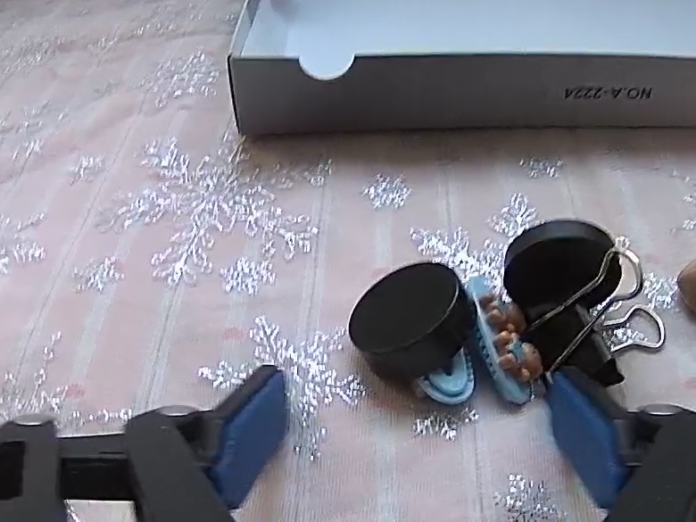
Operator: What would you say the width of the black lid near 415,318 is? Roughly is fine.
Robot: 31 millimetres
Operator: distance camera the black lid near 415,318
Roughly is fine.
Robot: 170 millimetres
